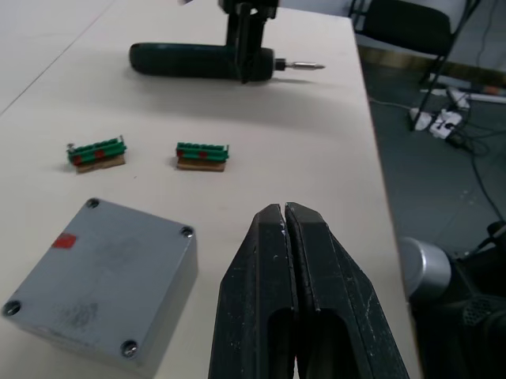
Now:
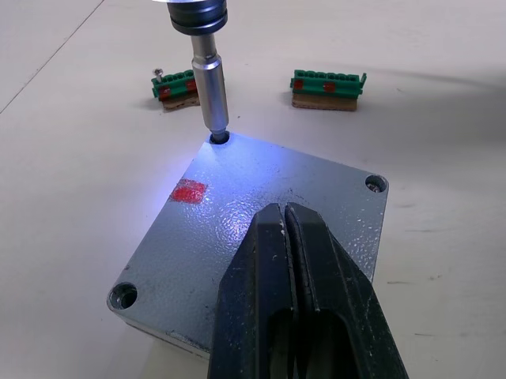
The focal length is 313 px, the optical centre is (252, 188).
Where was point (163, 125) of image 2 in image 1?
[74, 185]
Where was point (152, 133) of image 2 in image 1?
[64, 191]
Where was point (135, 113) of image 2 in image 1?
[53, 175]
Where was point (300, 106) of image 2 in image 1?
[182, 168]
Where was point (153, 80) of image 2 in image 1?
[67, 151]
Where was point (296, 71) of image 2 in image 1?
[178, 143]
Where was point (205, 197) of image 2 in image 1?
[77, 242]
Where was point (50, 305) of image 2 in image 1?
out of view
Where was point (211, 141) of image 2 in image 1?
[88, 204]
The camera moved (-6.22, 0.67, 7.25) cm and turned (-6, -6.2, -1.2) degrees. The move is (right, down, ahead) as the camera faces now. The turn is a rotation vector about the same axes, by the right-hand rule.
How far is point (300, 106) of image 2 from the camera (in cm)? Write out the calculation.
Match in image 1: (182, 168)
Lens distortion: small
Corrected for the turn = (182, 168) rotated by (6, 6.2, 1.2) degrees = (217, 134)
Shift in x = 217 - 300 = -83 px
Pixels from centre = 217 - 252 = -35 px
Depth = (focal length · move right - pixels from centre · move ahead) / shift = (313 · (-6.22) - (-35) · 7.25) / (-83) = (-1946.86 - (-253.75)) / (-83) = -1693.11 / (-83) = 20.4 cm
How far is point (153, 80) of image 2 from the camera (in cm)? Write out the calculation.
Match in image 1: (67, 151)
Lens distortion: small
Corrected for the turn = (67, 151) rotated by (6, 6.2, 1.2) degrees = (108, 117)
Shift in x = 108 - 153 = -45 px
Pixels from centre = 108 - 252 = -144 px
Depth = (focal length · move right - pixels from centre · move ahead) / shift = (313 · (-6.22) - (-144) · 7.25) / (-45) = (-1946.86 - (-1044)) / (-45) = -902.86 / (-45) = 20.1 cm
